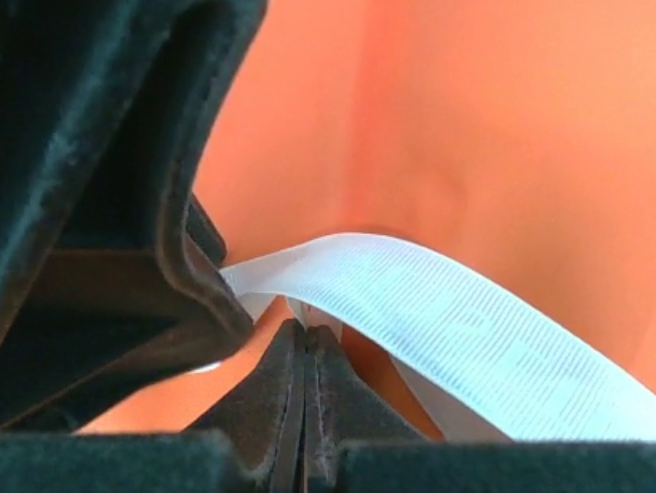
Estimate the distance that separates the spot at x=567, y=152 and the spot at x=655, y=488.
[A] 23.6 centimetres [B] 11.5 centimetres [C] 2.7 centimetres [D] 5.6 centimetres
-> B
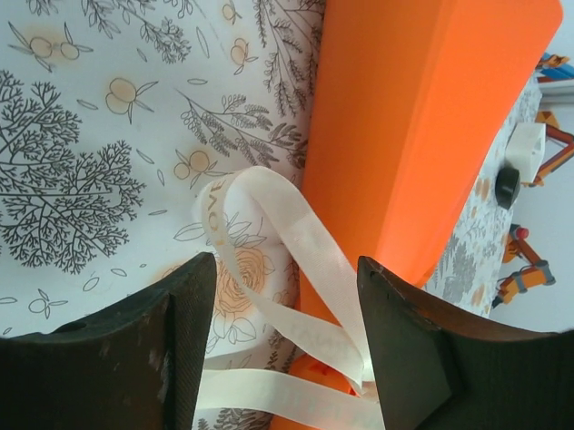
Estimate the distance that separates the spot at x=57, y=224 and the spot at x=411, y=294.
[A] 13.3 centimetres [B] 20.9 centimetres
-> A
